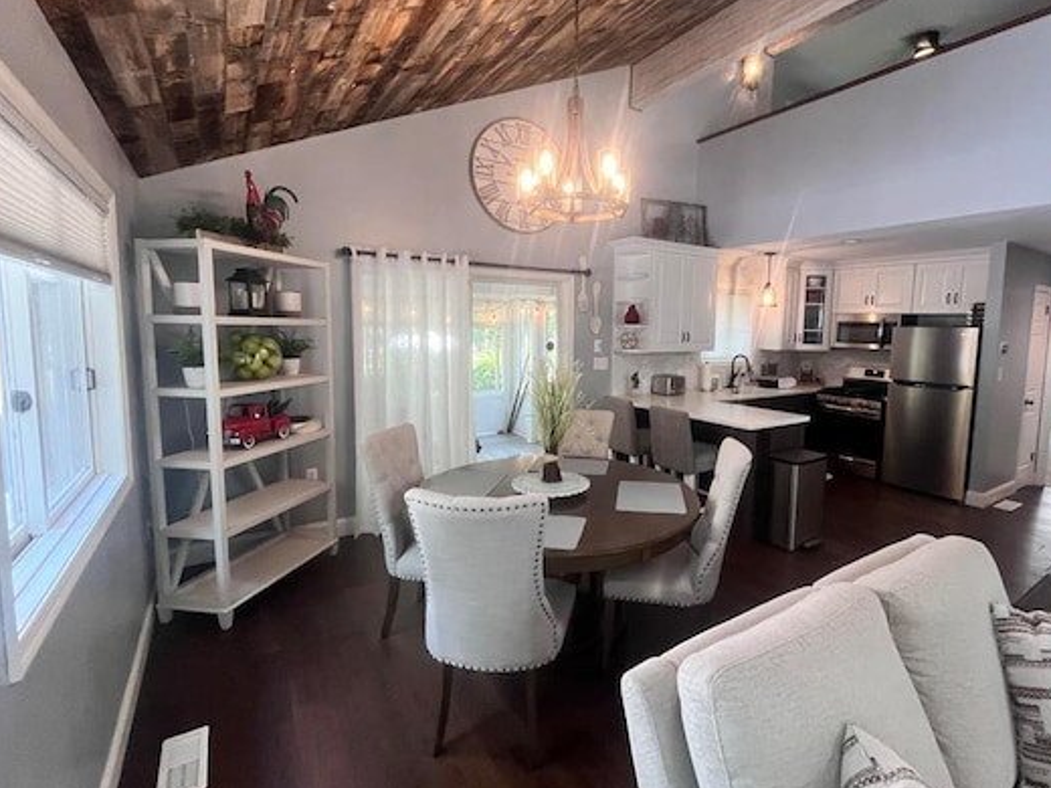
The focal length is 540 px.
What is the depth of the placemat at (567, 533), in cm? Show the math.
Edges: (543, 531), (583, 531)
Actual size ~ 14.9 cm
Apparent size = 583 - 543 = 40 px
Distance = focal length * actual size / apparent size = 540 * 14.9 / 40 = 201.2 cm
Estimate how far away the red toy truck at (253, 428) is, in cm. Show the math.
Edges: (222, 429), (293, 421)
Actual size ~ 36.4 cm
Apparent size = sqrt((293 - 222)**2 + (429 - 421)**2) = 71 px
Distance = focal length * actual size / apparent size = 540 * 36.4 / 71 = 276.8 cm
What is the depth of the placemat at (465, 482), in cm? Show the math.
Edges: (426, 480), (502, 480)
Actual size ~ 37.3 cm
Apparent size = 502 - 426 = 76 px
Distance = focal length * actual size / apparent size = 540 * 37.3 / 76 = 265.0 cm
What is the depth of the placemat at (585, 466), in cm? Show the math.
Edges: (560, 464), (608, 468)
Actual size ~ 26.4 cm
Apparent size = sqrt((608 - 560)**2 + (468 - 464)**2) = 48 px
Distance = focal length * actual size / apparent size = 540 * 26.4 / 48 = 297.0 cm
